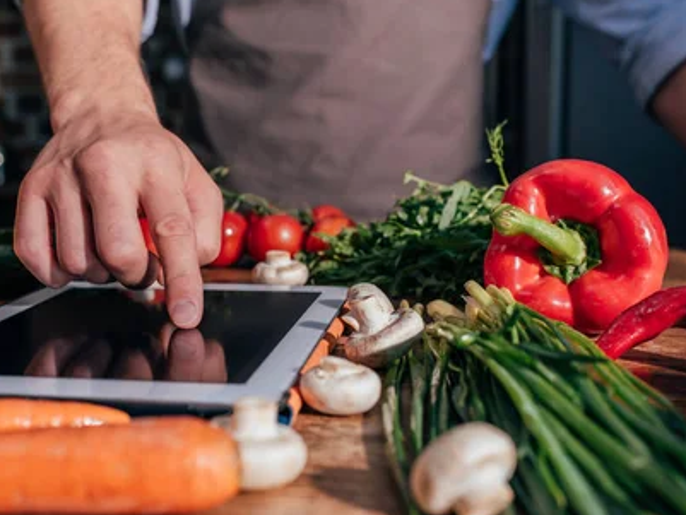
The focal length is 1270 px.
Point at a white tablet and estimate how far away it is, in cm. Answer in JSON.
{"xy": [127, 349], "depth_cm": 56.7}
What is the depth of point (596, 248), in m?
0.666
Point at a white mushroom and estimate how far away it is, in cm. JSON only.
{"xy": [466, 474], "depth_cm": 44.0}
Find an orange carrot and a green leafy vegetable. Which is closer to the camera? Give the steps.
Orange carrot: pixel (315, 361), depth ≈ 56.4 cm
Green leafy vegetable: pixel (418, 240), depth ≈ 73.4 cm
Compare the depths: 56.4 < 73.4
Answer: orange carrot
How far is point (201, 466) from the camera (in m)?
0.451
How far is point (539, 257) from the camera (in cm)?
65.4
